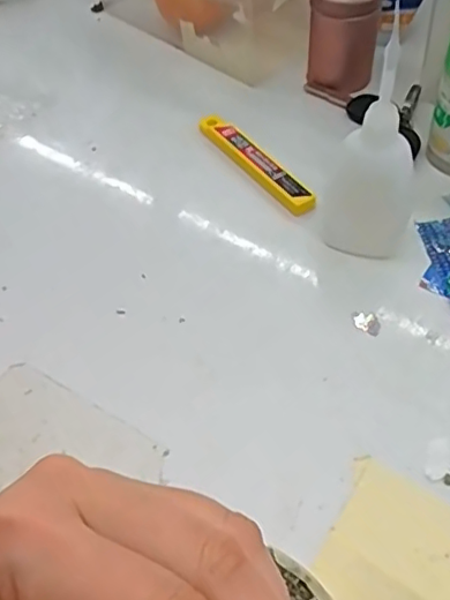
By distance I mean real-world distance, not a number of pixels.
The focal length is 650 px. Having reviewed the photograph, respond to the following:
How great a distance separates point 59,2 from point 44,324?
34.8 cm

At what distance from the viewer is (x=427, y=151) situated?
15.55 inches

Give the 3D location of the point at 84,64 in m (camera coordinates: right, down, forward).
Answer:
(-0.105, -0.177, 0.487)

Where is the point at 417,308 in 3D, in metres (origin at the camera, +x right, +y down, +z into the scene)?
(0.096, 0.004, 0.324)

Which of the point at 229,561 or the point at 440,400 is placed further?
the point at 440,400

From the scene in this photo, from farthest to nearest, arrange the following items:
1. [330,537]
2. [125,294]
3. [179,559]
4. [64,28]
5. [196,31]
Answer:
[64,28] → [196,31] → [125,294] → [330,537] → [179,559]

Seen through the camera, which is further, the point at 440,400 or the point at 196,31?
the point at 196,31

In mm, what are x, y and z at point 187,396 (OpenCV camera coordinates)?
(-17, 45, 301)

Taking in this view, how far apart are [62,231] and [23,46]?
0.732ft

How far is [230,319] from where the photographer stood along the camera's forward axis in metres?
0.323

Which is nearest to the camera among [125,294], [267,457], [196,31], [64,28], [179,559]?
[179,559]

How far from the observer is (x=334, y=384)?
298mm

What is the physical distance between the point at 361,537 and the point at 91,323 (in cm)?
16.0

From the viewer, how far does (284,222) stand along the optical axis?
1.208ft

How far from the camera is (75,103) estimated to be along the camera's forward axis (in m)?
0.451

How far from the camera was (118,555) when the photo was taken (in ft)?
0.450

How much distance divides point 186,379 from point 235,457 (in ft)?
0.151

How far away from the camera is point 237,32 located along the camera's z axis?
435 mm

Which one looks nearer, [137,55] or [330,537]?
[330,537]

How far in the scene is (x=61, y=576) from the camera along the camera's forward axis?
132 mm

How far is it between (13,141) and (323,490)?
295 mm

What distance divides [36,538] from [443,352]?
0.728 ft

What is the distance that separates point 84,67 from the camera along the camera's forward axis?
1.582ft
